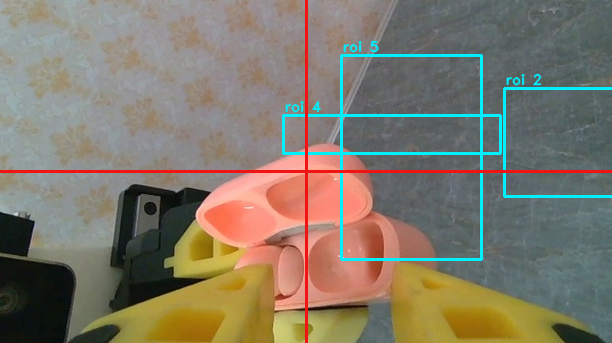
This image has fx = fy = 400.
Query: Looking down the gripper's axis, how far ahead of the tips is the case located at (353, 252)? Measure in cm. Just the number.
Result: 1.4
